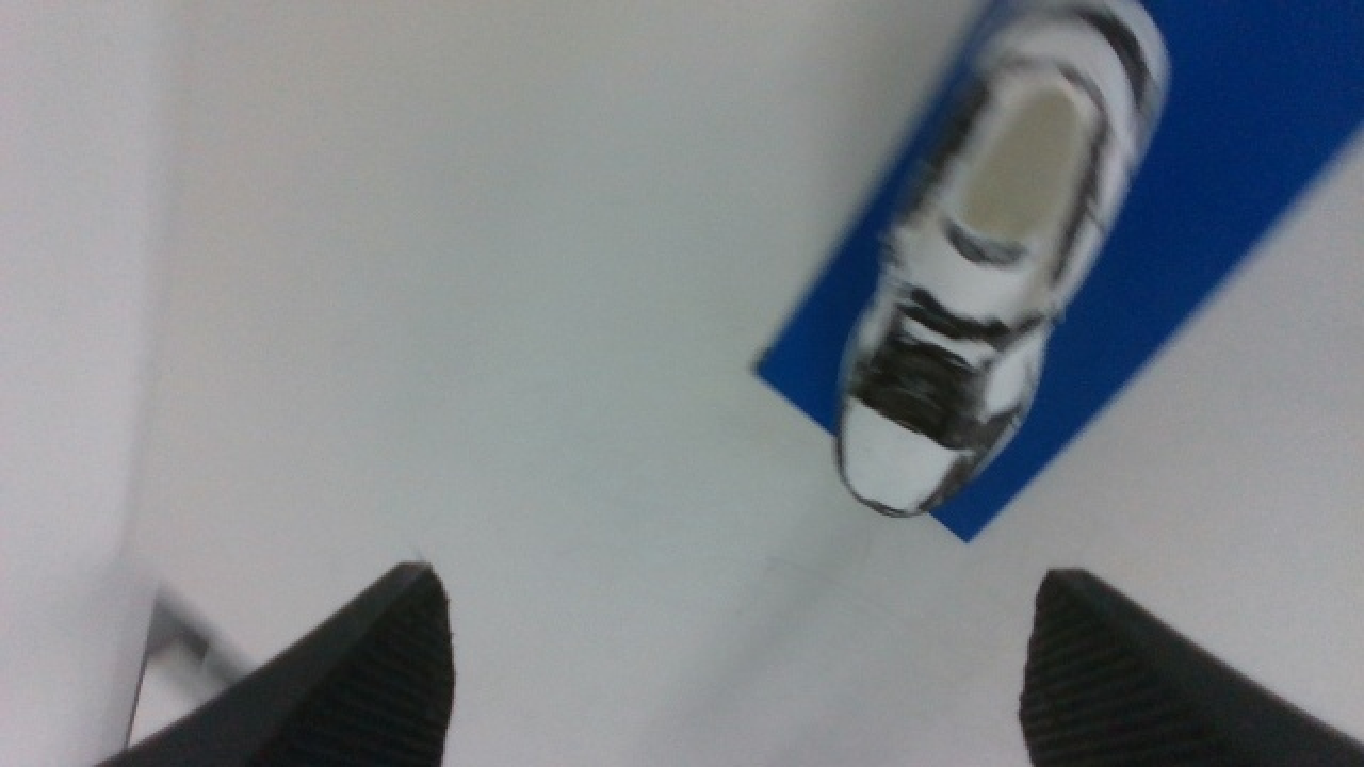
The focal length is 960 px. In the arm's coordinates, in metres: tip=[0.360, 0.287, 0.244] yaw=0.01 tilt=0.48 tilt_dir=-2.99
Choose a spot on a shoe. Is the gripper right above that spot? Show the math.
Shoe: pixel (911, 344)
Going straight down, the gripper lands at: (982, 294)
Gap right in the image ≈ -0.017 m
Gap up in the image ≈ -0.018 m
Image right, in the arm's axes = (cos(yaw), sin(yaw)) = (cos(0.01), sin(0.01)) = (1.000, 0.010)
Image up, in the arm's axes = (-sin(yaw), cos(yaw)) = (-0.010, 1.000)
Move = gap right × image right + gap up × image up = -0.017 × (1.000, 0.010) + (-0.018) × (-0.010, 1.000) = (-0.017, -0.018) m
Target = tip + move = (0.360, 0.287) + (-0.017, -0.018) = (0.343, 0.269) m
Length of the move = √((-0.017)² + (-0.018)²) = 0.025 m
Lined up (within 0.02 m)? 0.025 ≥ 0.02, so no
